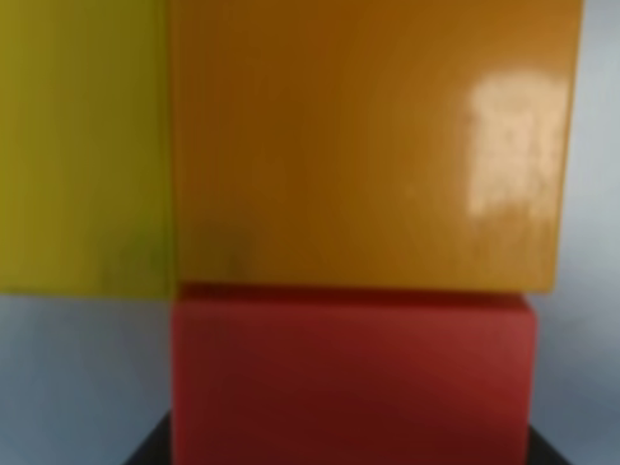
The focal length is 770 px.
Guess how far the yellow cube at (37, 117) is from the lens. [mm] Maybe 76mm.
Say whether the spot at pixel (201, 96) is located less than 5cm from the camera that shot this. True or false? False
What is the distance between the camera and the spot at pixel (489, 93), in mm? It's 73mm away.
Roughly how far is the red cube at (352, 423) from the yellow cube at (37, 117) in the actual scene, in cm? roughly 4.3cm
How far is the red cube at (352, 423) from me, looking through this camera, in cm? It's 7.8cm away.
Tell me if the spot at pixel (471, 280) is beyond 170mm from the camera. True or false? False
